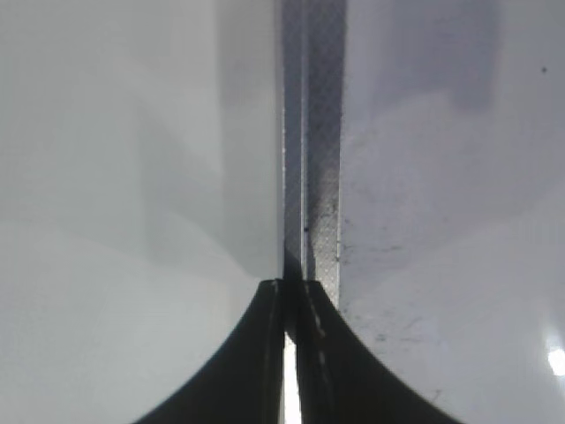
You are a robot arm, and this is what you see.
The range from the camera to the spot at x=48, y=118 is 139mm.
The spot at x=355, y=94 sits 131mm from the camera.
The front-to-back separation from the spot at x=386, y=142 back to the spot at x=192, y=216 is 21mm.
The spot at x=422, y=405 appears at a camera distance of 65mm.
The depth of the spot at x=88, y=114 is 140mm.
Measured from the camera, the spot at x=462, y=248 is 138mm away.
